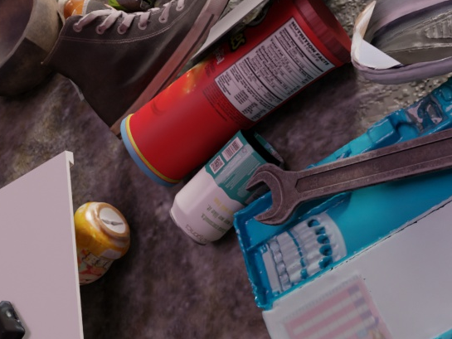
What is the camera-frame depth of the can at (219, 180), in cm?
66.7
